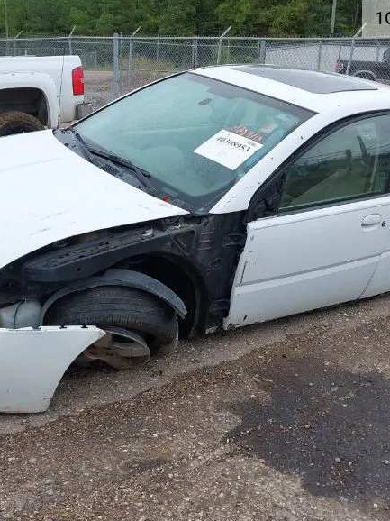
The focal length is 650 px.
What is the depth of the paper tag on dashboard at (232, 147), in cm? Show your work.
Edge pixels: (193, 152), (263, 146)
True span ≈ 39.8 cm
Span in pixels = √((263 - 193)² + (152 - 146)²) = 70 px
Distance from the camera = focal length · true span / span in pixels = 650 · 39.8 / 70 = 369.6 cm
